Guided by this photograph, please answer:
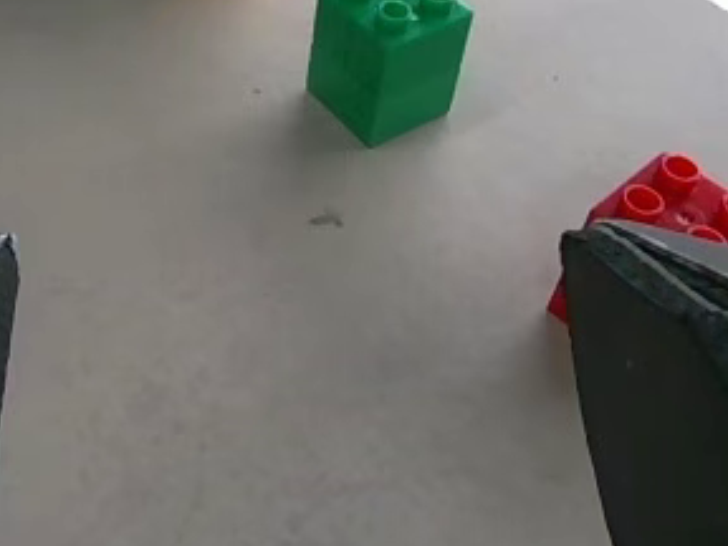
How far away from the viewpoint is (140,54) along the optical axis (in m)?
0.293

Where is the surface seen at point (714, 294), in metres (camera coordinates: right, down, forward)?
(0.027, 0.001, 0.084)

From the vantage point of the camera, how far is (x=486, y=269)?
25.9cm

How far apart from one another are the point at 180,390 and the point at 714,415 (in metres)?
0.162

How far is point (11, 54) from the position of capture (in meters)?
0.285

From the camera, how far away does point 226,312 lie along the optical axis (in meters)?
0.239

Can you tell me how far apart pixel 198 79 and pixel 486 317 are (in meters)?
0.111

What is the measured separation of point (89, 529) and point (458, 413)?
3.29 inches

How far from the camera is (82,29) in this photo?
297 mm

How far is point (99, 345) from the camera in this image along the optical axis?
8.92 inches

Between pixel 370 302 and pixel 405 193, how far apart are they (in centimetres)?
3.9

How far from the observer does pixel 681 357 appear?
80mm

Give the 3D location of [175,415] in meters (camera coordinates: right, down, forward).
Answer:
(-0.042, 0.031, 0.219)

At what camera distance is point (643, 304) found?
0.284ft

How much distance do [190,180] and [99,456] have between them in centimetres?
8.4

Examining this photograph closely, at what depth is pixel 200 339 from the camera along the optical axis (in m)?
0.232

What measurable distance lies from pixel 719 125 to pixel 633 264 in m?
0.233

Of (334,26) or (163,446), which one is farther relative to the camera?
(334,26)

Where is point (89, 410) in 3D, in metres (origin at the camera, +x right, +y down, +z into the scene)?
(-0.060, 0.030, 0.216)
